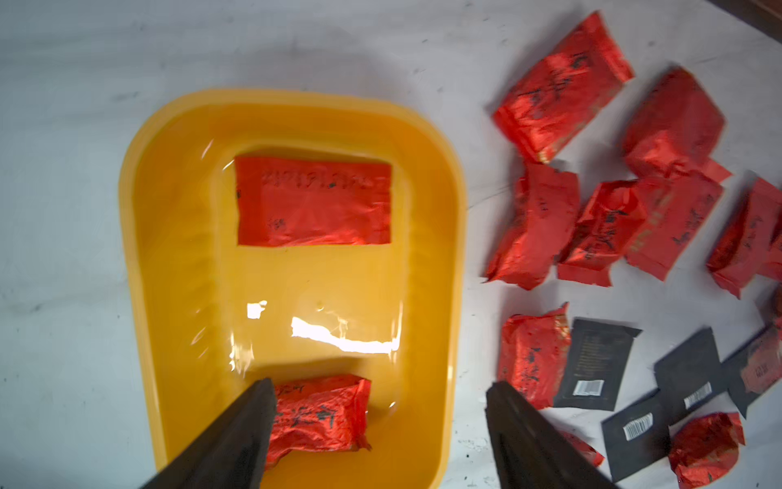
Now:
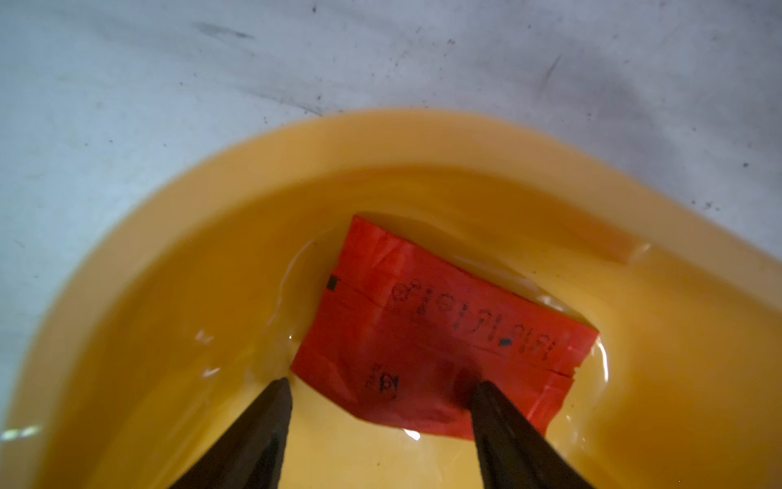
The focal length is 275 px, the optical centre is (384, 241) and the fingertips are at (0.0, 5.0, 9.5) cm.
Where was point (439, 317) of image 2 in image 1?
[293, 186]
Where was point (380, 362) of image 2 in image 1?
[271, 216]
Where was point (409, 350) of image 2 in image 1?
[284, 205]
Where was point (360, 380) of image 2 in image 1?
[265, 229]
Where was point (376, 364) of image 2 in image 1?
[269, 218]
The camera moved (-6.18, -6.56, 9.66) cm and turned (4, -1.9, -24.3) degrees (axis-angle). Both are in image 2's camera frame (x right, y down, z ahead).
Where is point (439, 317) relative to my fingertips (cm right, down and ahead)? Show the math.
In image 1: (293, 186)
Lens distortion: small, but non-square pixels can throw off triangulation
Depth ≈ 8.8 cm
Right of the camera = (x − centre x) × depth / focal length = (439 − 384) × 8.8 / 275 = 1.8 cm
Down from the camera = (y − centre y) × depth / focal length = (317 − 241) × 8.8 / 275 = 2.4 cm
Offset = (right, down, depth) − fingertips = (1.8, 2.4, 8.8) − (0.0, 5.0, 9.5) = (1.8, -2.6, -0.7) cm
Between the fingers? no
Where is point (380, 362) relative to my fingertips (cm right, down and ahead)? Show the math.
In image 1: (271, 216)
Lens distortion: small
Without the rotation = (271, 216) rotated by (-4, 1.9, 24.3) degrees = (298, 193)
Parallax in y = 193 − 362 = -169 px
Pixels from centre = 193 − 241 = -48 px
Depth = (focal length × move down − pixels from centre × move ahead) / parallax = (275 × (-6.56) − (-48) × 9.66) / (-169) = (-1804 − (-463.68)) / (-169) = -1340.32 / (-169) = 7.9 cm
Right of the camera ≈ -0.1 cm
Down from the camera ≈ 3.3 cm
Offset = (right, down, depth) − fingertips = (-0.1, 3.3, 7.9) − (0.0, 5.0, 9.5) = (-0.1, -1.7, -1.6) cm
Between the fingers? no
